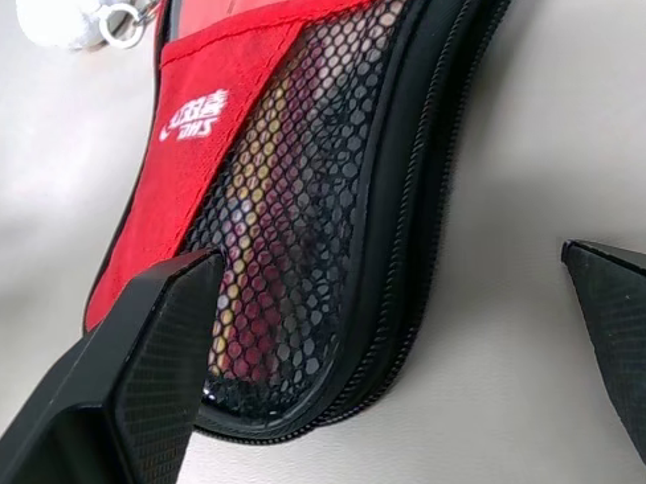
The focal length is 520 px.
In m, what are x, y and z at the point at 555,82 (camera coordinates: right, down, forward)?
(0.054, -0.037, 0.117)

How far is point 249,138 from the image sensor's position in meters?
0.144

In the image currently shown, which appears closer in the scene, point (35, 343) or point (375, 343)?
point (375, 343)

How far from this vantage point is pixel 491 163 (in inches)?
4.80

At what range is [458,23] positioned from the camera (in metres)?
0.114

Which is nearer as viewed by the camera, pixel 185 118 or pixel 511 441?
pixel 511 441

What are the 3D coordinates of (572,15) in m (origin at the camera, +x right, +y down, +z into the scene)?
(0.059, -0.054, 0.118)

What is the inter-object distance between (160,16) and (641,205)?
0.650 ft

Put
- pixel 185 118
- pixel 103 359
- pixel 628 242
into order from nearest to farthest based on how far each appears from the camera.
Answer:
pixel 103 359 < pixel 628 242 < pixel 185 118

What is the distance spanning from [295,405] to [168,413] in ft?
0.124

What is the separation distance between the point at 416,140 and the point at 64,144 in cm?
25.5

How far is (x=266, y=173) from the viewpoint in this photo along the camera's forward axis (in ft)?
0.440

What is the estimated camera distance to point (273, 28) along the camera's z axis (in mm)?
150

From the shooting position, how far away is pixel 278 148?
0.440 feet

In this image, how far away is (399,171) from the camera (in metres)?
0.110

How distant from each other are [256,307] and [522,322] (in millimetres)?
58

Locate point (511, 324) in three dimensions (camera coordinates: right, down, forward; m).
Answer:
(0.040, 0.018, 0.111)

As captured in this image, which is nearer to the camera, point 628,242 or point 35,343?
point 628,242

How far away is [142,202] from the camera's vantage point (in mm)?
178

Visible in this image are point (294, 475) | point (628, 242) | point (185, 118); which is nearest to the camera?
point (628, 242)

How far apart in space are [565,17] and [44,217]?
0.897 feet

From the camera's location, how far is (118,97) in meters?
0.271

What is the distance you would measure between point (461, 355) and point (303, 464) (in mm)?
51
